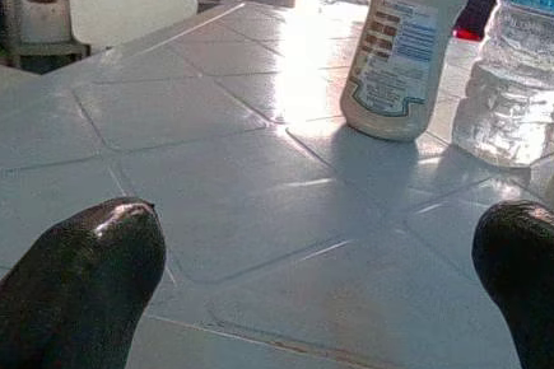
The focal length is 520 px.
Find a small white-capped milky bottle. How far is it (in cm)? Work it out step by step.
Pixel: (406, 20)
Endpoints: (370, 2), (454, 27)
Size in pixels = sqrt((454 - 370)^2 + (27 - 2)^2) = 88 px
True size: about 5.1 cm
Depth = focal length * true size / size in pixels = 520 * 5.1 / 88 = 30.1 cm
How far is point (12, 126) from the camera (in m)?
0.258
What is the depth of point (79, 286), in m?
0.068
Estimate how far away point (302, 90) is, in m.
0.396
